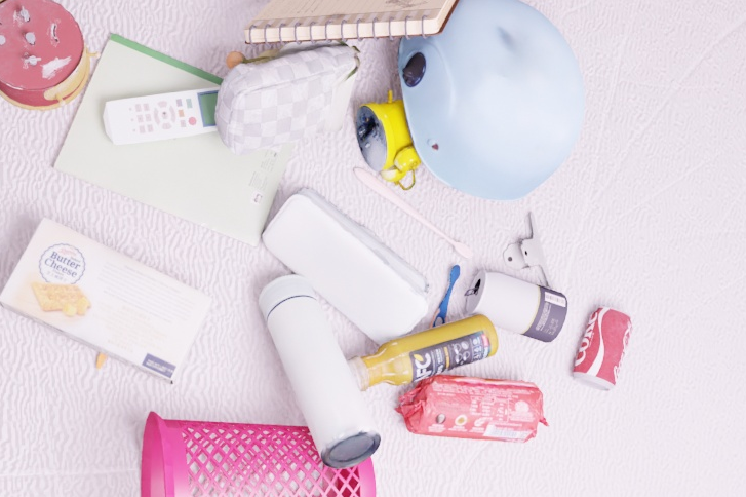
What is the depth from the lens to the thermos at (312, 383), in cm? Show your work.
Edge pixels: (280, 277), (357, 465)
Actual span parallel to the image plane ≈ 22.1 cm
Span in the image = √((357 − 280)² + (465 − 277)²) = 203 px
Focal length ≈ 940 px
Distance from the camera = focal length × actual span ÷ span in the image = 940 × 22.1 ÷ 203 = 102.3 cm
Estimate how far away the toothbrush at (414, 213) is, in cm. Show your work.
Edge pixels: (354, 167), (472, 256)
Actual span parallel to the image plane ≈ 18.3 cm
Span in the image = √((472 − 354)² + (256 − 167)²) = 148 px
Distance from the camera = focal length × actual span ÷ span in the image = 940 × 18.3 ÷ 148 = 116.2 cm
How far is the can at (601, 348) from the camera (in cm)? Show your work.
Edge pixels: (613, 309), (590, 385)
Actual span parallel to the image plane ≈ 10.0 cm
Span in the image = √((613 − 590)² + (385 − 309)²) = 79 px
Distance from the camera = focal length × actual span ÷ span in the image = 940 × 10.0 ÷ 79 = 119.0 cm
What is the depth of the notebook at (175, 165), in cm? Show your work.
Edge pixels: (80, 99), (281, 181)
Actual span parallel to the image plane ≈ 25.7 cm
Span in the image = √((281 − 80)² + (181 − 99)²) = 217 px
Distance from the camera = focal length × actual span ÷ span in the image = 940 × 25.7 ÷ 217 = 111.3 cm
